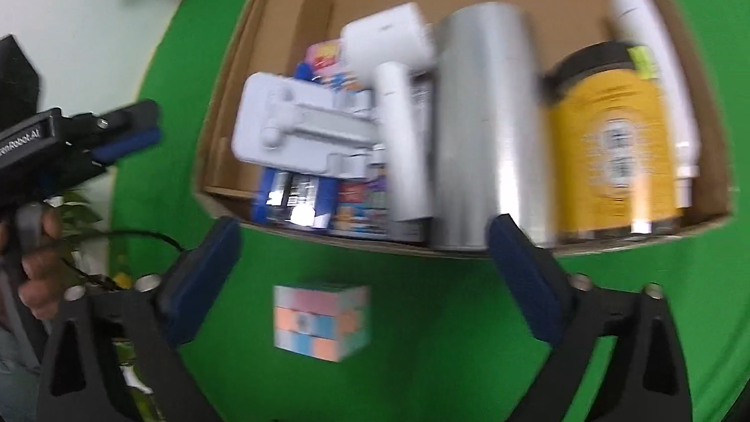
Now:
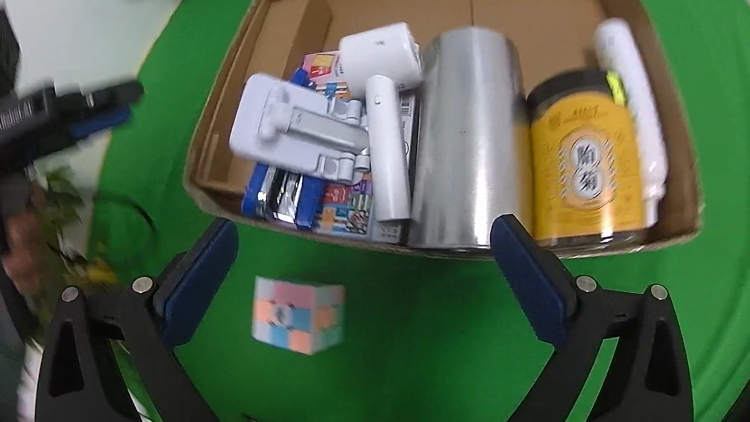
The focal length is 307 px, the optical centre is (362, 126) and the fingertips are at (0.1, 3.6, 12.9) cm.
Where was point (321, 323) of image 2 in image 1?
[345, 328]
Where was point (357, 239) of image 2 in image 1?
[376, 239]
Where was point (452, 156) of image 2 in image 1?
[472, 147]
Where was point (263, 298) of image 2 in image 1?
[284, 307]
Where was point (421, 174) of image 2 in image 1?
[440, 167]
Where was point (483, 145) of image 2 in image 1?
[505, 133]
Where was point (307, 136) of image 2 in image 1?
[314, 134]
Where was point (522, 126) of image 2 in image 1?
[546, 110]
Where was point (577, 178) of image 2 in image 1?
[608, 164]
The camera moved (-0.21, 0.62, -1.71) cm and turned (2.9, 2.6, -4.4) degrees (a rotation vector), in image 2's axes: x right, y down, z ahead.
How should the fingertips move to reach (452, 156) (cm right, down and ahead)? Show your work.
Same point in image 1: (472, 147)
Lens distortion: small
Without the rotation = (472, 147) rotated by (-2.9, -2.6, 4.4) degrees = (455, 170)
Disparity in y = 170 - 156 = 14 px
Pixels from centre = 170 - 126 = 44 px
Depth = (focal length * move down - pixels from centre * move ahead) / disparity = (307 * 0.62 - 44 * (-1.71)) / 14 = (190.34 - (-75.24)) / 14 = 265.58 / 14 = 19.0 cm
Right of the camera: about 5.7 cm
Down from the camera: about 1.9 cm
Offset = (right, down, depth) - fingertips = (5.7, 1.9, 19.0) - (0.1, 3.6, 12.9) = (5.6, -1.7, 6.1) cm
Between the fingers? no
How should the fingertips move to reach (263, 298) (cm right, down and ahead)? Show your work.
Same point in image 1: (284, 307)
Lens distortion: large, but it has little effect on this depth
Without the rotation = (284, 307) rotated by (-2.9, -2.6, 4.4) degrees = (251, 324)
Disparity in y = 324 - 298 = 26 px
Pixels from centre = 324 - 126 = 198 px
Depth = (focal length * move down - pixels from centre * move ahead) / disparity = (307 * 0.62 - 198 * (-1.71)) / 26 = (190.34 - (-338.58)) / 26 = 528.92 / 26 = 20.3 cm
Right of the camera: about -7.7 cm
Down from the camera: about 13.4 cm
Offset = (right, down, depth) - fingertips = (-7.7, 13.4, 20.3) - (0.1, 3.6, 12.9) = (-7.8, 9.8, 7.4) cm
Between the fingers? no
